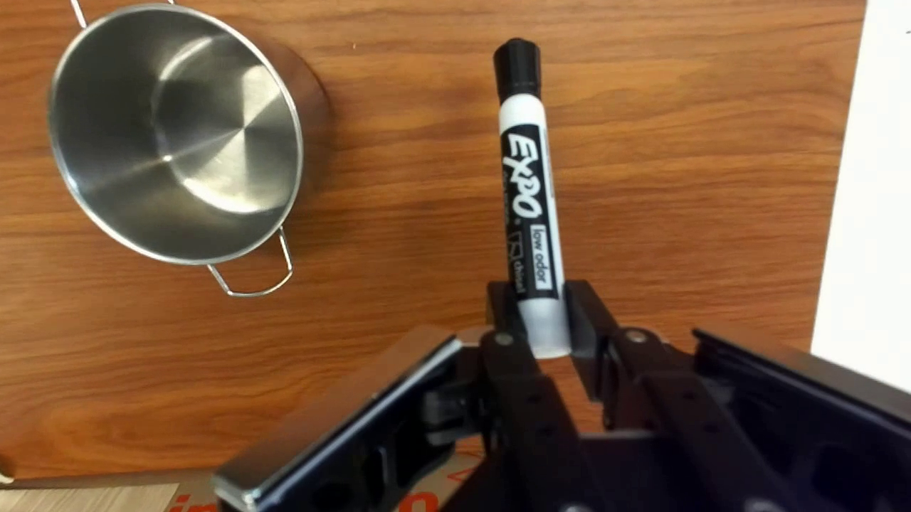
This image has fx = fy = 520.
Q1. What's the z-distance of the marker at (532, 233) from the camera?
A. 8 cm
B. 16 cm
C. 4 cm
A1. B

